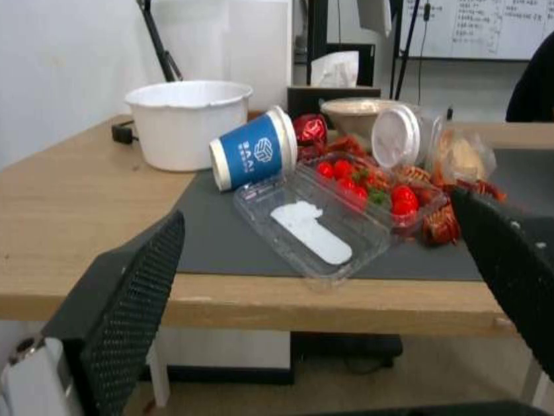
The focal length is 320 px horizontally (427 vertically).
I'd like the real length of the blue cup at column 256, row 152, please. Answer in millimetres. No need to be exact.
121 mm
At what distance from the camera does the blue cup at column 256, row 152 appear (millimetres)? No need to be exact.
450 mm
